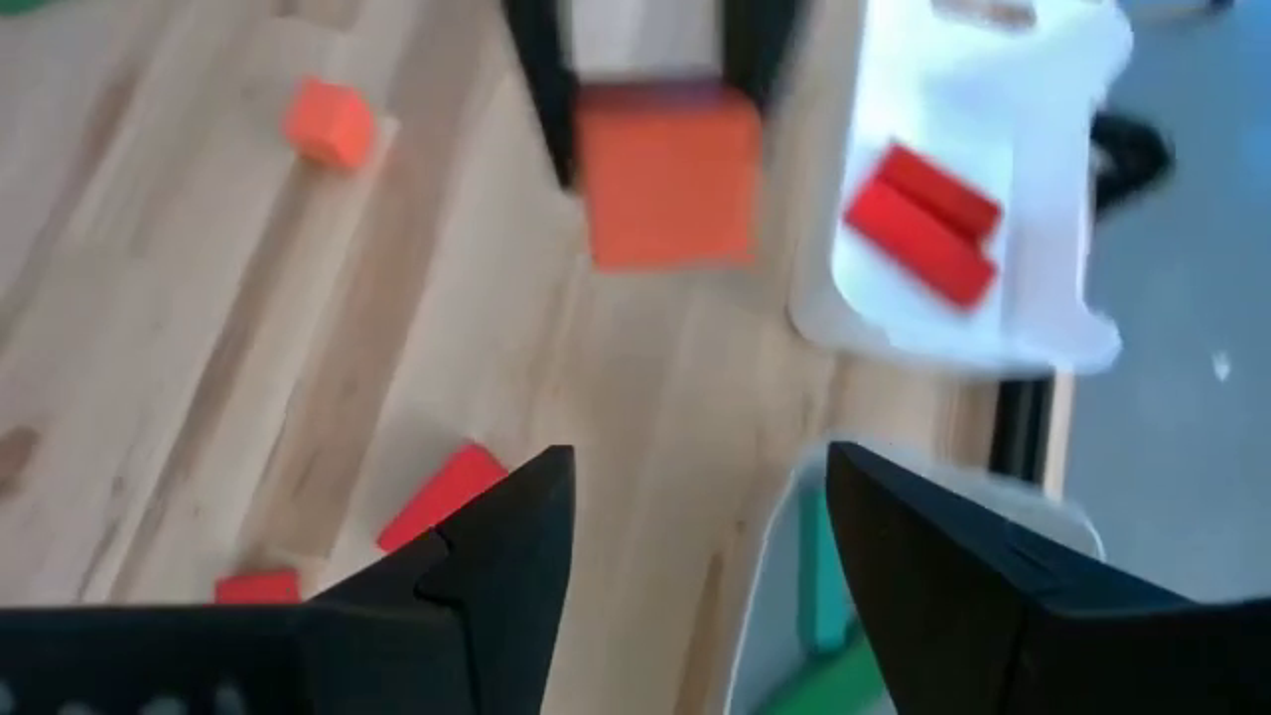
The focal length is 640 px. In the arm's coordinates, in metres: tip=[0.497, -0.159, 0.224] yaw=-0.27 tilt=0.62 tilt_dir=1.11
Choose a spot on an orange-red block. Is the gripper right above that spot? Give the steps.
Orange-red block: at (668, 136)
Where the gripper would land: (610, 503)
Gap right in the picture ≈ -0.008 m (measured parallel to the ground, though from here the point appears right of the landing spot)
Gap up in the picture ≈ 0.062 m
Picture right, in the arm's axes = (cos(yaw), sin(yaw)) = (cos(-0.27), sin(-0.27)) = (0.964, -0.267)
Picture up, in the arm's axes = (-sin(yaw), cos(yaw)) = (0.267, 0.964)
Move = gap right × picture right + gap up × picture up = -0.008 × (0.964, -0.267) + 0.062 × (0.267, 0.964) = (0.009, 0.062) m
Goal = tip + move = (0.497, -0.159) + (0.009, 0.062) = (0.506, -0.097) m
Distance to move = √(0.009² + 0.062²) = 0.063 m
Lined up (within 0.02 m)? 0.063 ≥ 0.02, so no
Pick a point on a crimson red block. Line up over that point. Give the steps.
Crimson red block: at (469, 473)
Where the gripper would land: (610, 503)
Gap right in the picture ≈ -0.067 m
Gap up in the picture ≈ 0.012 m
Picture right, in the arm's axes = (cos(yaw), sin(yaw)) = (cos(-0.27), sin(-0.27)) = (0.964, -0.267)
Picture up, in the arm's axes = (-sin(yaw), cos(yaw)) = (0.267, 0.964)
Move = gap right × picture right + gap up × picture up = -0.067 × (0.964, -0.267) + 0.012 × (0.267, 0.964) = (-0.061, 0.029) m
Goal = tip + move = (0.497, -0.159) + (-0.061, 0.029) = (0.436, -0.130) m
Distance to move = √((-0.061)² + 0.029²) = 0.068 m
Lined up before moving (within 0.02 m)? 0.068 ≥ 0.02, so no
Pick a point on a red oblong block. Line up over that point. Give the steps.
Red oblong block: at (924, 181)
Where the gripper would land: (610, 503)
Gap right in the picture ≈ 0.176 m
Gap up in the picture ≈ 0.182 m
Picture right, in the arm's axes = (cos(yaw), sin(yaw)) = (cos(-0.27), sin(-0.27)) = (0.964, -0.267)
Picture up, in the arm's axes = (-sin(yaw), cos(yaw)) = (0.267, 0.964)
Move = gap right × picture right + gap up × picture up = 0.176 × (0.964, -0.267) + 0.182 × (0.267, 0.964) = (0.218, 0.128) m
Goal = tip + move = (0.497, -0.159) + (0.218, 0.128) = (0.715, -0.031) m
Distance to move = √(0.218² + 0.128²) = 0.253 m
Lined up before moving (within 0.02 m)? 0.253 ≥ 0.02, so no
